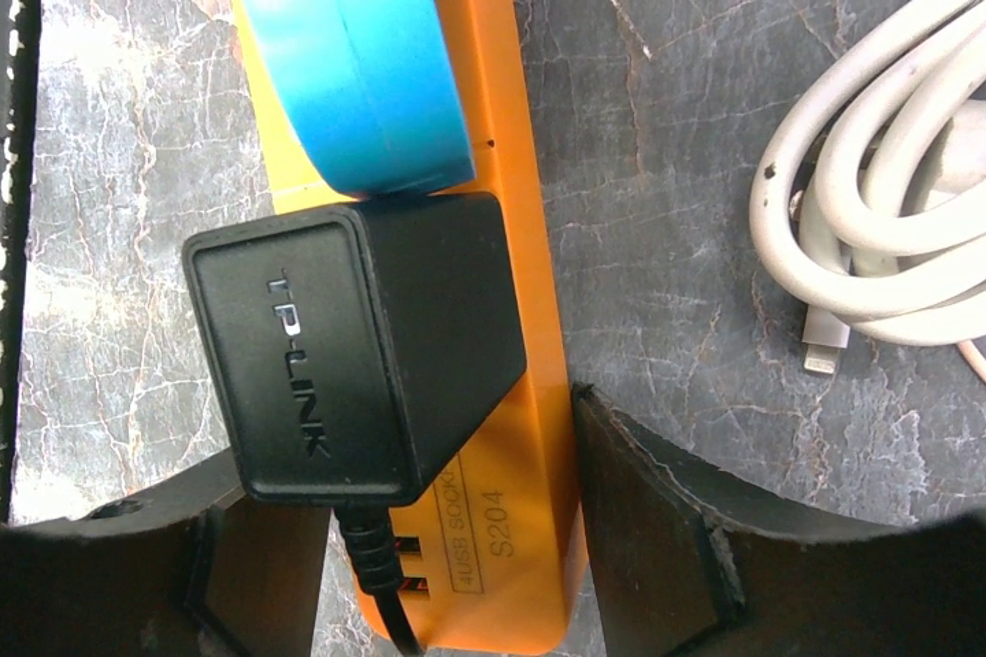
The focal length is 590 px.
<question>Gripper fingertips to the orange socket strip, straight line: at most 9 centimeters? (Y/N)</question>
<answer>Y</answer>
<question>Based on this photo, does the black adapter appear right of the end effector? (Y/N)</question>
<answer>N</answer>
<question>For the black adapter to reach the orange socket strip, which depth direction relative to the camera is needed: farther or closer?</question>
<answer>farther</answer>
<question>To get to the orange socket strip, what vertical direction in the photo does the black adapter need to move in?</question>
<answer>down</answer>
